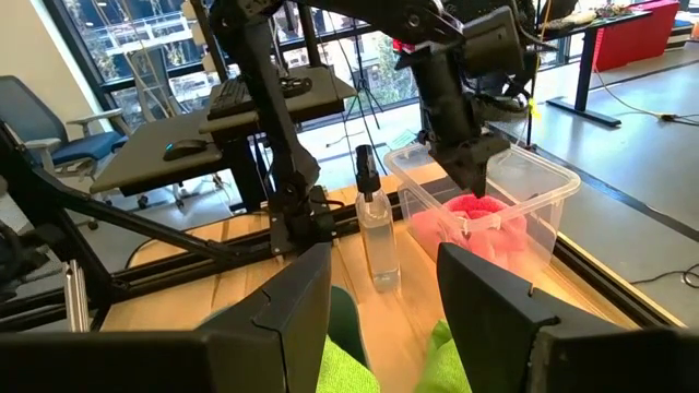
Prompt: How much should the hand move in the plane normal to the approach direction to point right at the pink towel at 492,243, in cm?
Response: The in-plane displacement from the gripper axis to the pink towel at 492,243 amounts to 16.7 centimetres right and 16.6 centimetres down.

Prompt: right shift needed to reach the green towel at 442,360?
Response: yes

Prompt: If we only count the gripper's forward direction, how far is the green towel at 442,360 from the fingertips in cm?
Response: The axial distance from the jaws to the green towel at 442,360 is 21.7 centimetres.

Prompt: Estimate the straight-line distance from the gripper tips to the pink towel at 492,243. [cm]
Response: The distance from the fingertips to the pink towel at 492,243 is 39.5 centimetres.

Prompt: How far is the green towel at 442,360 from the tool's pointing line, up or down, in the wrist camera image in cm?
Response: In the gripper frame, the vertical correction needed to align with the green towel at 442,360 is 26.4 centimetres down.

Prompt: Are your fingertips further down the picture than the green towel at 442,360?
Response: No.

